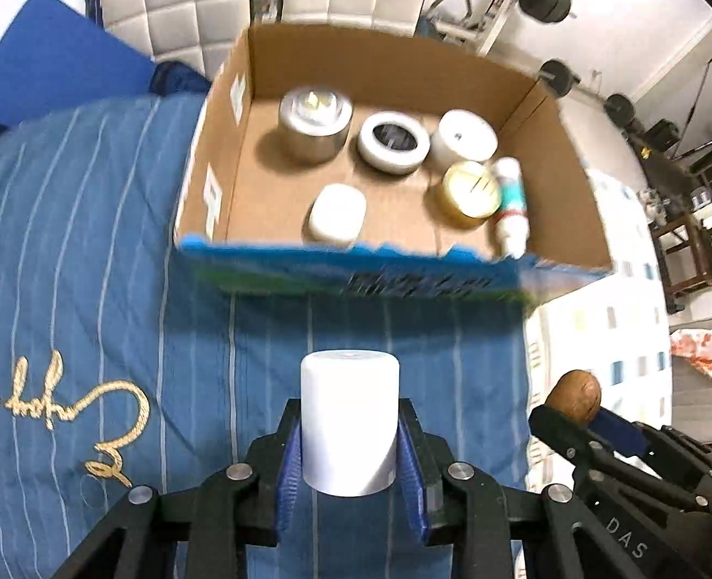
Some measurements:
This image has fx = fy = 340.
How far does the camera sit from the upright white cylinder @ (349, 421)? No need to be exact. 9 cm.
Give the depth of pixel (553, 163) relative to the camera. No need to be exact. 28 cm.
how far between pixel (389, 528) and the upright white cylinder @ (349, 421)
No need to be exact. 23 cm.
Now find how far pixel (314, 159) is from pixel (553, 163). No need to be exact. 24 cm.
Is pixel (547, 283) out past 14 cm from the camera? Yes.
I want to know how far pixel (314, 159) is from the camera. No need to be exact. 32 cm.
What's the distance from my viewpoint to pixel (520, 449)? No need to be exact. 28 cm.
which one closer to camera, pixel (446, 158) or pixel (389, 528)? Pixel (389, 528).
